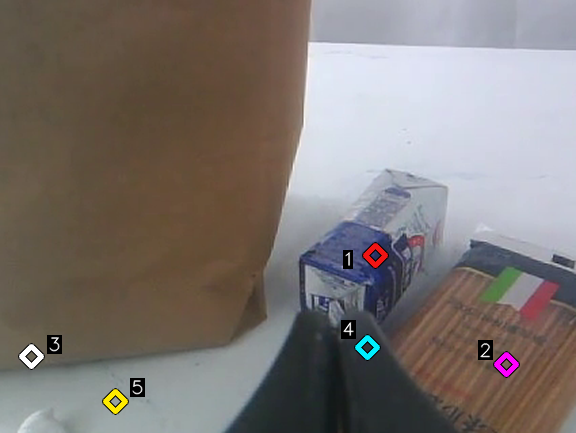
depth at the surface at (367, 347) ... 3.9 inches
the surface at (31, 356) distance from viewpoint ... 14.1 inches
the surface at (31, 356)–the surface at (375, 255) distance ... 7.3 inches
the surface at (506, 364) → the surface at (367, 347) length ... 9.0 inches
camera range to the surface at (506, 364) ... 12.0 inches
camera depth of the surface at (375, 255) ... 13.4 inches
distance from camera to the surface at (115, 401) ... 13.6 inches
